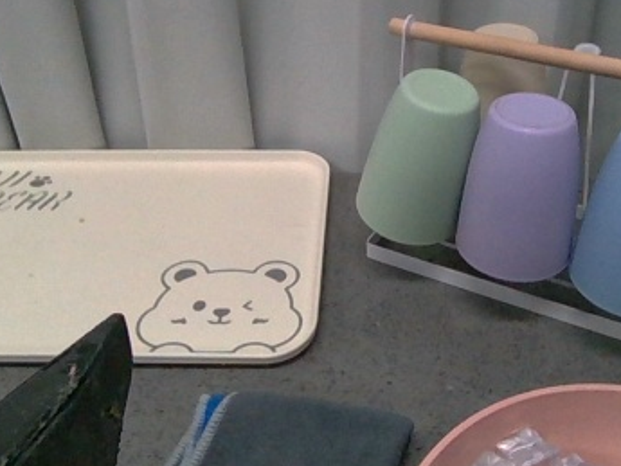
How deep is the dish rack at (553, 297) relative to the fingertips, in the gripper's pointing direction? Round it. -> Still 32 cm.
Find the left/right offset of the dish rack relative to the tips of the gripper. Round it. -> Around 13 cm to the right.
